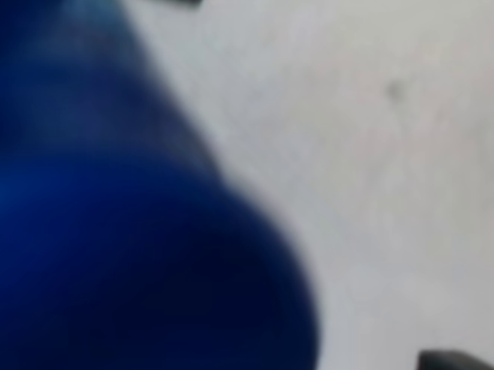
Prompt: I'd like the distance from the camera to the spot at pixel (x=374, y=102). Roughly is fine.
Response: 43 cm.

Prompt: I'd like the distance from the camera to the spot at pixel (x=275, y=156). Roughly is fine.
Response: 45 cm.

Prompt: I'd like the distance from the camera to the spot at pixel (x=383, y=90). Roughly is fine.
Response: 42 cm.

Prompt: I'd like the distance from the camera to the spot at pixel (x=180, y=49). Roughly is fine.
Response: 48 cm.

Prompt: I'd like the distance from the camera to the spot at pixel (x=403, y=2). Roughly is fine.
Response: 42 cm.

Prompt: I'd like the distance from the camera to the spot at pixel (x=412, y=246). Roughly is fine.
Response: 41 cm.

